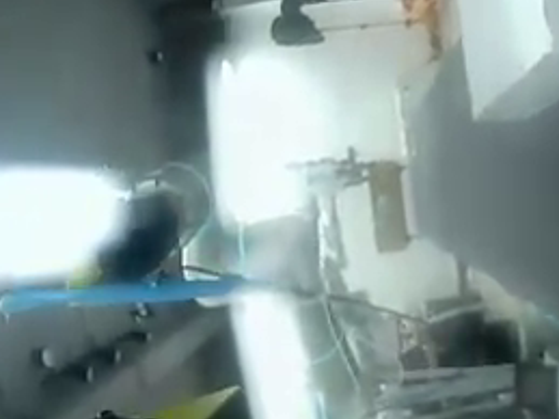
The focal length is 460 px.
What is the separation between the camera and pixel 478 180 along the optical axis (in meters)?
1.146

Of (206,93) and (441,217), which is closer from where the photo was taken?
(441,217)

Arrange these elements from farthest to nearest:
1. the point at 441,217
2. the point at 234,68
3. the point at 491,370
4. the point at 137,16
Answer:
the point at 234,68 → the point at 137,16 → the point at 491,370 → the point at 441,217

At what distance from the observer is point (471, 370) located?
2.036m

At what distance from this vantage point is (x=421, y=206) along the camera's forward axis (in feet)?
7.975

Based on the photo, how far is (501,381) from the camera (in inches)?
76.75

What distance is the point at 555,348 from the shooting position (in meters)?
1.767

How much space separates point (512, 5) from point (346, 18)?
15.019 feet

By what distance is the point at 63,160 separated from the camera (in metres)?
3.232

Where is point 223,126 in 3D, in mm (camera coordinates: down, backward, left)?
(-902, -4978, 645)

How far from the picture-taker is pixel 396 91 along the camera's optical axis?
4.614 m

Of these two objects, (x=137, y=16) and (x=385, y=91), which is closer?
(x=137, y=16)

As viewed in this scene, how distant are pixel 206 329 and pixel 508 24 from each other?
4.811 metres

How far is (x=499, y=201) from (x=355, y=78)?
13.157 ft

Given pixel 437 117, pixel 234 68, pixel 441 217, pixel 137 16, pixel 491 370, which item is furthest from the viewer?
pixel 234 68

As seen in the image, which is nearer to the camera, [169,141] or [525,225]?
[525,225]

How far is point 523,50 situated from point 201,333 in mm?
4727

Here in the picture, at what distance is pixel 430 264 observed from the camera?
461.0 centimetres

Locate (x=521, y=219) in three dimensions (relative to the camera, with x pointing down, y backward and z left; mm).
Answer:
(17, -822, -481)

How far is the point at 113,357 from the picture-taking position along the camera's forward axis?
11.640 ft

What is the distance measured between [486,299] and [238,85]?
3.501 metres

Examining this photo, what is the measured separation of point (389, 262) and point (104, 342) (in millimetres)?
2971

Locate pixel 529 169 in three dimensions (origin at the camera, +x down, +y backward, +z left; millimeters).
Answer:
(-79, -743, -453)
